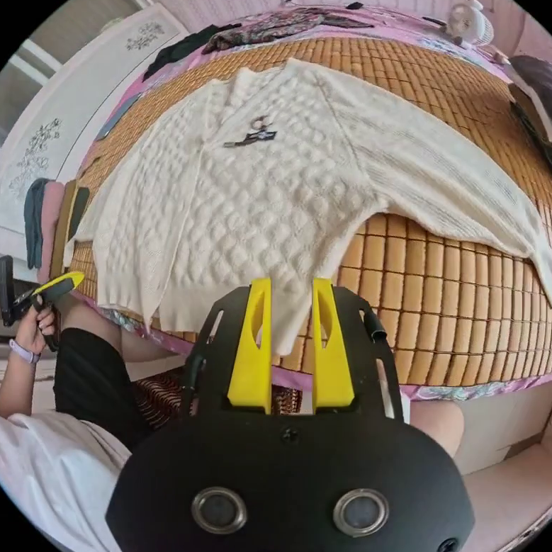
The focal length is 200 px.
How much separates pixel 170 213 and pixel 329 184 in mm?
264

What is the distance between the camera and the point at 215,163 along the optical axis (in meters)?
0.307

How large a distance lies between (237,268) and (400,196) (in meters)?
0.226

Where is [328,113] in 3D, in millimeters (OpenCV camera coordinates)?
(83, -273, 260)

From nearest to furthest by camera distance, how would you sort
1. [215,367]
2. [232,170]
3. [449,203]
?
1. [215,367]
2. [449,203]
3. [232,170]

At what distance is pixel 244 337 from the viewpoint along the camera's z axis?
0.080 metres

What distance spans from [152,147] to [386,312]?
601 mm

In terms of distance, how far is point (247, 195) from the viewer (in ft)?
0.891

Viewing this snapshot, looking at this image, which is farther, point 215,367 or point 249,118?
point 249,118

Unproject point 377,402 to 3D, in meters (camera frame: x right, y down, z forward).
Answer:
(0.033, 0.042, 0.052)

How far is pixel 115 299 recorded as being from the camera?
333mm

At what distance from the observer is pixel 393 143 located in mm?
217

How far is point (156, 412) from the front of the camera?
30.3 centimetres

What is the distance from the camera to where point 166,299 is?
11.20 inches

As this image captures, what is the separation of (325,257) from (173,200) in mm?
282

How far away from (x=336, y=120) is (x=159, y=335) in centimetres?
46.3

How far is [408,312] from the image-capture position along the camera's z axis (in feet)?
0.608

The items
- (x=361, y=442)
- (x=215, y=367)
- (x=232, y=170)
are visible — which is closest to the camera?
(x=361, y=442)

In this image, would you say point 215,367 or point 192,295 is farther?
point 192,295

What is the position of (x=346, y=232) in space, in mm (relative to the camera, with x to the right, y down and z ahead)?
(82, -51, 218)

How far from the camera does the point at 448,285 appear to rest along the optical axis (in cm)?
17.4

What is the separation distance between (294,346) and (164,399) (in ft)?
1.099
